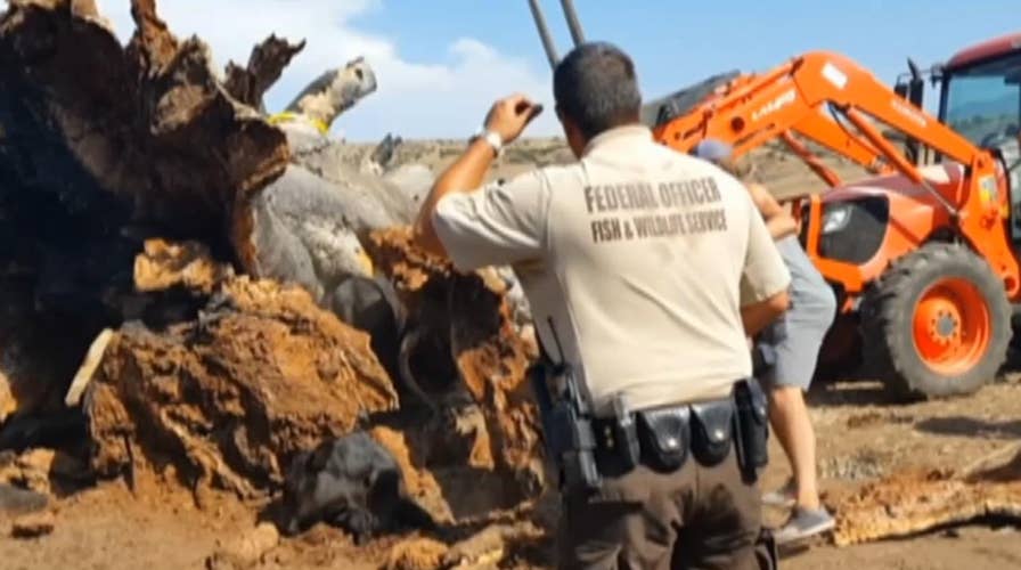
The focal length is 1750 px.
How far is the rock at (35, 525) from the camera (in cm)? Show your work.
Edges: (8, 531), (55, 522)
Real size: about 21.6 cm
Size in pixels = sqrt((55 - 8)^2 + (531 - 522)^2) = 48 px
Depth = focal length * real size / size in pixels = 1750 * 21.6 / 48 = 787.5 cm
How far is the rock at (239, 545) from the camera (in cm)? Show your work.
Edges: (205, 567), (280, 535)
Real size: about 34.6 cm
Size in pixels = sqrt((280 - 205)^2 + (567 - 535)^2) = 82 px
Depth = focal length * real size / size in pixels = 1750 * 34.6 / 82 = 738.4 cm
